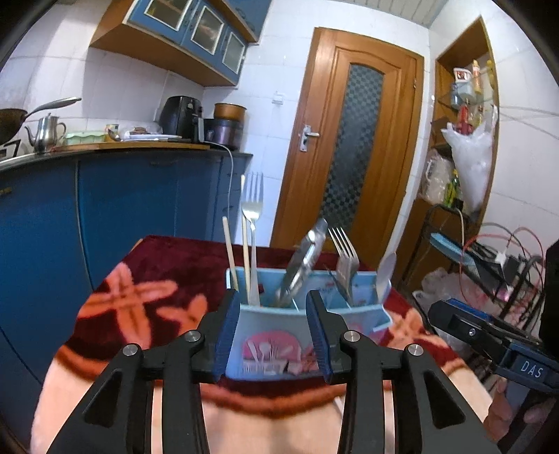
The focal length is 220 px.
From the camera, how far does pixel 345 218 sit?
1.443 metres

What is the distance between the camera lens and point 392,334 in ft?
0.994

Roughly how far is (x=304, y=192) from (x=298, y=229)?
271mm

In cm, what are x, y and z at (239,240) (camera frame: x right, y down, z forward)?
(-28.7, 1.4, 175.0)

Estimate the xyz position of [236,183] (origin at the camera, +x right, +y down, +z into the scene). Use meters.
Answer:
(-0.269, -0.386, 1.440)

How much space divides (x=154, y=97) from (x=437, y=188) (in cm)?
178.0

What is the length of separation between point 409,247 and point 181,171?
51.89 inches

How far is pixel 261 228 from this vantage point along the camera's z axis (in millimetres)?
1654

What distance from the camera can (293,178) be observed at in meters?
1.388

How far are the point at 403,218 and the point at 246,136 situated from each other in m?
1.272

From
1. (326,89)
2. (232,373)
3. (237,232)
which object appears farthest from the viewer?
(237,232)

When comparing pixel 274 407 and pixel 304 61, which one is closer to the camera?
pixel 274 407

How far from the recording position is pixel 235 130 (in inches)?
50.29

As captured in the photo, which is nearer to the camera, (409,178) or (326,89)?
(326,89)

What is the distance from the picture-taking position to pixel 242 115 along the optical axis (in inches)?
50.53

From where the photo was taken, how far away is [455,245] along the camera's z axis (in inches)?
15.82

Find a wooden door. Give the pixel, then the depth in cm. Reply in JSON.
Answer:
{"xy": [352, 140], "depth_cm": 125.1}

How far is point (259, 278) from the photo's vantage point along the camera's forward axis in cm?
21.5

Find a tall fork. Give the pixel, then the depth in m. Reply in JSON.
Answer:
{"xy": [252, 217], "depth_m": 0.220}
